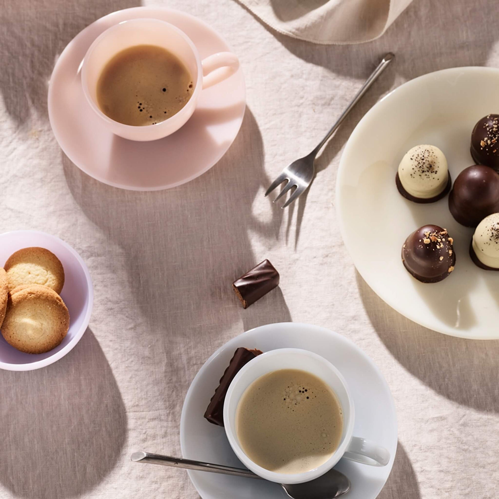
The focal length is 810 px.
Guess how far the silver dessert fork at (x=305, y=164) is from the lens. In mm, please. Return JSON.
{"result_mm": 623}

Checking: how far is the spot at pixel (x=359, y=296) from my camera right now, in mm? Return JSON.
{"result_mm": 613}

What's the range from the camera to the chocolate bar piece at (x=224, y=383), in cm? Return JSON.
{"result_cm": 54}

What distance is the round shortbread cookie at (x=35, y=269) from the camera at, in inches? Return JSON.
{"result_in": 23}

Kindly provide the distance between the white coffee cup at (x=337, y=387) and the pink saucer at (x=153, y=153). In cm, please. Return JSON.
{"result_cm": 22}

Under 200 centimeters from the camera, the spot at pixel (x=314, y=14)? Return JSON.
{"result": true}

